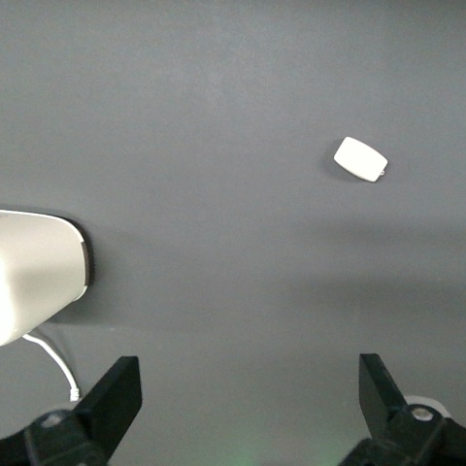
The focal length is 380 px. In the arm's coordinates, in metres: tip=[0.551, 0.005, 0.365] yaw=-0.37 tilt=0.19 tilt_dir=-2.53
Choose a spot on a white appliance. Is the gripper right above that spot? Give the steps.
White appliance: at (20, 278)
Where the gripper would land: (294, 217)
Gap right in the image ~ -0.306 m
Gap up in the image ~ -0.040 m
Image right, in the arm's axes = (cos(yaw), sin(yaw)) = (cos(-0.37), sin(-0.37)) = (0.932, -0.362)
Image up, in the arm's axes = (-sin(yaw), cos(yaw)) = (0.362, 0.932)
Move = gap right * image right + gap up * image up = -0.306 * (0.932, -0.362) + (-0.040) * (0.362, 0.932) = (-0.300, 0.073) m
Target = tip + move = (0.551, 0.005) + (-0.300, 0.073) = (0.251, 0.078) m
Distance to move = sqrt((-0.300)**2 + 0.073**2) = 0.309 m
Lined up (within 0.02 m)? 0.309 >= 0.02, so no
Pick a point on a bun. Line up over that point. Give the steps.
Bun: at (360, 158)
Where the gripper would land: (294, 217)
Gap right in the image ~ 0.085 m
Gap up in the image ~ 0.080 m
Image right, in the arm's axes = (cos(yaw), sin(yaw)) = (cos(-0.37), sin(-0.37)) = (0.932, -0.362)
Image up, in the arm's axes = (-sin(yaw), cos(yaw)) = (0.362, 0.932)
Move = gap right * image right + gap up * image up = 0.085 * (0.932, -0.362) + 0.080 * (0.362, 0.932) = (0.108, 0.044) m
Target = tip + move = (0.551, 0.005) + (0.108, 0.044) = (0.659, 0.049) m
Distance to move = sqrt(0.108**2 + 0.044**2) = 0.117 m
Lined up already (within 0.02 m)? 0.117 >= 0.02, so no
